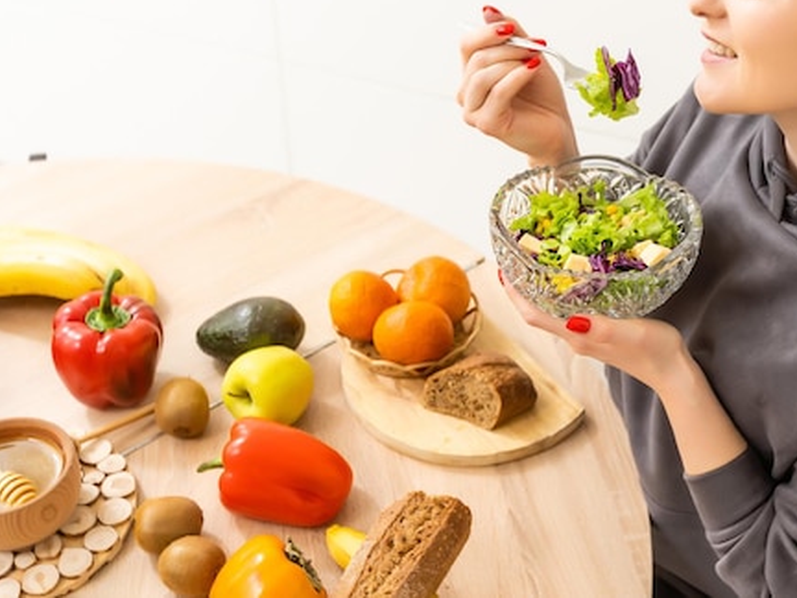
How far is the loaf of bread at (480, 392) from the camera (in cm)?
142.2
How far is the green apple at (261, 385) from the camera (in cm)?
140.5
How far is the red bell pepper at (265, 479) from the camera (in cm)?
130.0
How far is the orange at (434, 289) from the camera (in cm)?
150.6
